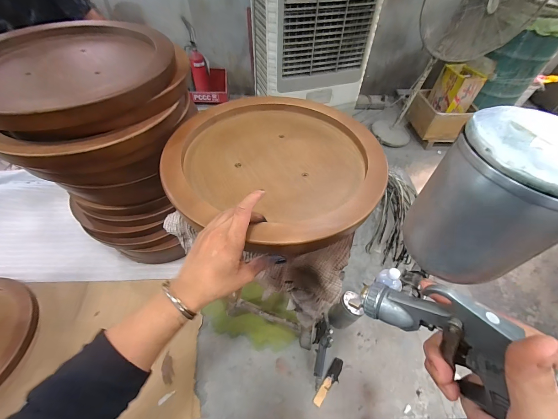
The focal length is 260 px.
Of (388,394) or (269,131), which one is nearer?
(269,131)

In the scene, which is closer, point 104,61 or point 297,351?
point 104,61

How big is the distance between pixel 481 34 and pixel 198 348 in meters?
2.58

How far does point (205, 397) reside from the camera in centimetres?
72.2

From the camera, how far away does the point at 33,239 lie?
106.4cm

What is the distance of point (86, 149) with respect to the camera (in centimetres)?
47.9

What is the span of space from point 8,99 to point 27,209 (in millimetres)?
885

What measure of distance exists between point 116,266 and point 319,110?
0.92 m

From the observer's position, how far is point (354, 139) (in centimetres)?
53.5

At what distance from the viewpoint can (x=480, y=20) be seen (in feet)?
5.65

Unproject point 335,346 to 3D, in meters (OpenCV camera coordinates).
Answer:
(0.176, 0.432, 0.803)

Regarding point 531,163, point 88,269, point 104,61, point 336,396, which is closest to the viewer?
point 531,163

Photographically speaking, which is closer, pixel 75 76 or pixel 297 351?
pixel 75 76

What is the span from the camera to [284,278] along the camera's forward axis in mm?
458

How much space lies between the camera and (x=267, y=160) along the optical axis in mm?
508

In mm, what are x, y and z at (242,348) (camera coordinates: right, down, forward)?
(-113, 432, 792)

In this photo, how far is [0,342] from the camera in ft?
2.51

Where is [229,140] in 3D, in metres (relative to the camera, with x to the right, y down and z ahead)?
(-0.106, -0.148, 0.550)

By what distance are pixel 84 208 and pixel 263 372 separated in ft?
2.43

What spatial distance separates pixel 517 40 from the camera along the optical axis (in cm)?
194.8

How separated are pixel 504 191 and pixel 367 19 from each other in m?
1.98

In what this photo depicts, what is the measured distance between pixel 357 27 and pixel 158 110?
5.435ft

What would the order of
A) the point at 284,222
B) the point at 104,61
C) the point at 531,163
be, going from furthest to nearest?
the point at 104,61 > the point at 284,222 > the point at 531,163
